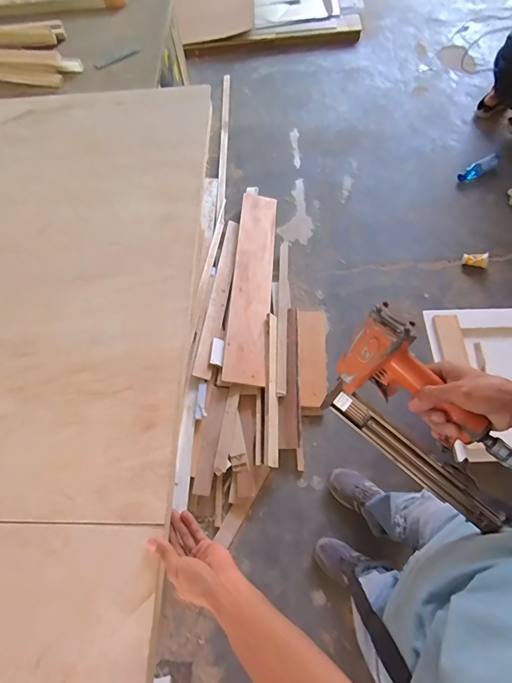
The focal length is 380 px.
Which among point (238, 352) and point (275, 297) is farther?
point (275, 297)

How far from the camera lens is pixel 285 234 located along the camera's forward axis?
1.73 m

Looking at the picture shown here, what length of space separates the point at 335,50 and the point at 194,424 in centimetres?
234.2

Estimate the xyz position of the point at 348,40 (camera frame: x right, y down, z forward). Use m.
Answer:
(0.547, -1.786, 2.264)

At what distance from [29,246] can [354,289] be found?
46.17 inches

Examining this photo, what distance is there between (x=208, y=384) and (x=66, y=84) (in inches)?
38.28

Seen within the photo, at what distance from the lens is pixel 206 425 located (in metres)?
1.31

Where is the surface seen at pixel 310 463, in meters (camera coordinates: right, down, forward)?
(0.188, 0.421, 1.317)

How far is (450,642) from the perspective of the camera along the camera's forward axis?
0.33 metres

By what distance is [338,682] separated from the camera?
354 mm

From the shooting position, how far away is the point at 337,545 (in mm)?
1170

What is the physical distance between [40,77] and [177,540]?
3.867ft

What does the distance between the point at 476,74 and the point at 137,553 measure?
2.67 metres

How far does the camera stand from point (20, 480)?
1.942 feet

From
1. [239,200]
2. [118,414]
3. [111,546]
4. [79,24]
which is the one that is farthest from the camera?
[239,200]

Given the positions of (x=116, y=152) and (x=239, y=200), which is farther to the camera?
(x=239, y=200)

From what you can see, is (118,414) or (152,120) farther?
(152,120)

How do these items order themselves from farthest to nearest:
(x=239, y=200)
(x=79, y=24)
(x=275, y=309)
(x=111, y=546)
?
(x=239, y=200)
(x=275, y=309)
(x=79, y=24)
(x=111, y=546)

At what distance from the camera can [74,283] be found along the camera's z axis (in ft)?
2.39

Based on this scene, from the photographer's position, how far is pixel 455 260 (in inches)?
61.82

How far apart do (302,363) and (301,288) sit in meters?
0.35

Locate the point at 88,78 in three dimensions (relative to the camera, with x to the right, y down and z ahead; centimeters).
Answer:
(-46.0, -72.1, 104.7)

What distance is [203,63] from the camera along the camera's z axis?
2.21 meters
